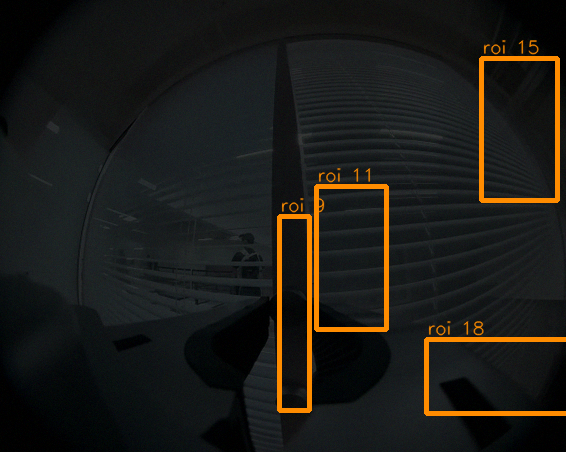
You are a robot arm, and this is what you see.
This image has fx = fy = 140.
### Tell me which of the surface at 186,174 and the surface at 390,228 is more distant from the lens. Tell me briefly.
Probably the surface at 186,174.

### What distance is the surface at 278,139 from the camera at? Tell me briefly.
Around 14.1 centimeters.

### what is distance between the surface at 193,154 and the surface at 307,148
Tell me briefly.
My estimate is 21.5 centimeters.

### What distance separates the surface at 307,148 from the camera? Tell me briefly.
Roughly 16.8 centimeters.

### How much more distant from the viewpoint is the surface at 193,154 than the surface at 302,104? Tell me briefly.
by 4.5 centimeters

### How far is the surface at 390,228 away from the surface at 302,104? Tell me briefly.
Estimated: 22.2 centimeters.

